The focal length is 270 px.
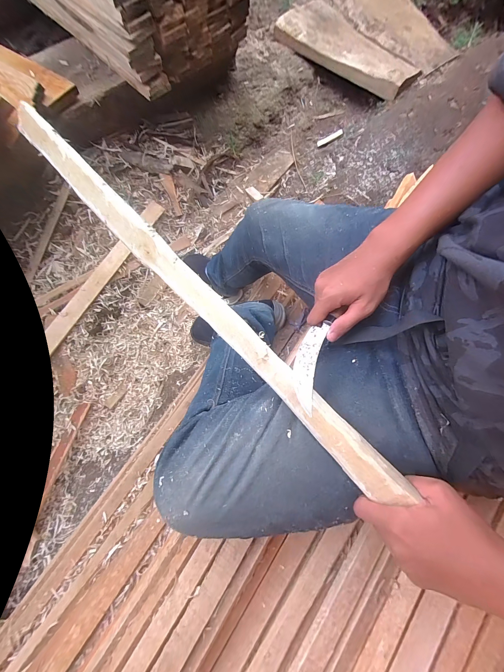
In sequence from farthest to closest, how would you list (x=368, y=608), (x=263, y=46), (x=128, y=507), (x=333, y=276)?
(x=263, y=46) → (x=128, y=507) → (x=368, y=608) → (x=333, y=276)

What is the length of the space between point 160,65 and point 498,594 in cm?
130.0

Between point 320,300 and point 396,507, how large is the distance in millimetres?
227

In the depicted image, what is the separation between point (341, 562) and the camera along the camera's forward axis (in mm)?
401

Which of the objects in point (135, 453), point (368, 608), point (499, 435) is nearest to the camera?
point (499, 435)

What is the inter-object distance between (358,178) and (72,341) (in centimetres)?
121.5

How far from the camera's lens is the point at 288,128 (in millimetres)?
1243

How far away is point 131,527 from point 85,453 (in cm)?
44.0

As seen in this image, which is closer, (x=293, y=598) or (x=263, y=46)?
(x=293, y=598)

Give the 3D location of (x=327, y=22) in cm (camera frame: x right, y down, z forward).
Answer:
(36.8, -153.6, 130.2)

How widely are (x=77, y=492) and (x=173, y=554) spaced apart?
56.4 centimetres

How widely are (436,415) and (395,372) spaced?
0.193 ft

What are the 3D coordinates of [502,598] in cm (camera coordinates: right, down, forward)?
(19.6, 20.5, 20.7)

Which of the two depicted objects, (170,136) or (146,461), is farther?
(170,136)

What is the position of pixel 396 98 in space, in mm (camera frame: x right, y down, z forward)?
(657, -1077, 1203)

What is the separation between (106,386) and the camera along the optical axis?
0.891 m

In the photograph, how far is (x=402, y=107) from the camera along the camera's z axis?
1170 millimetres

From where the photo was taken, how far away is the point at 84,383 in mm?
880

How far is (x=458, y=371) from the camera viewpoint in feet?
0.790

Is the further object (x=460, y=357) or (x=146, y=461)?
(x=146, y=461)

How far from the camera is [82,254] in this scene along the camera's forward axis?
93.2 cm

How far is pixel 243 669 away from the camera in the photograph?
0.365 meters

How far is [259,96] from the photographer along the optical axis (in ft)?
3.791
